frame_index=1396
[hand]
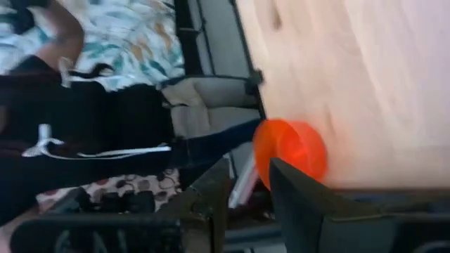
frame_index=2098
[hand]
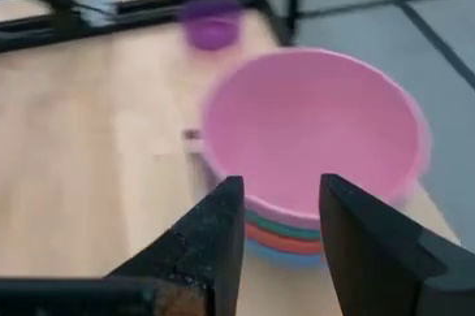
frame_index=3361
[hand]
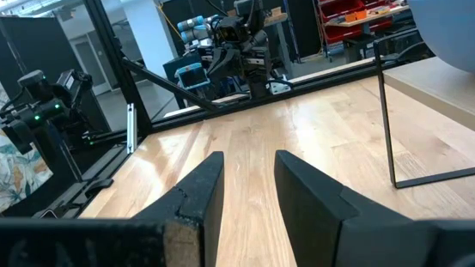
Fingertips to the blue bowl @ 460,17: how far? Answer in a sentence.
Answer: I'd put it at 167 mm.
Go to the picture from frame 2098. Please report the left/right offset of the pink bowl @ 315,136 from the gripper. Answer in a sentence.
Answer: It comes to 50 mm to the right.
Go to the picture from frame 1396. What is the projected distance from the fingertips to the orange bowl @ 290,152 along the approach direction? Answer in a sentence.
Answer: I'd say 224 mm.
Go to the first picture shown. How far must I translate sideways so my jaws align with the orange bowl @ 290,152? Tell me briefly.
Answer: 89 mm to the right.
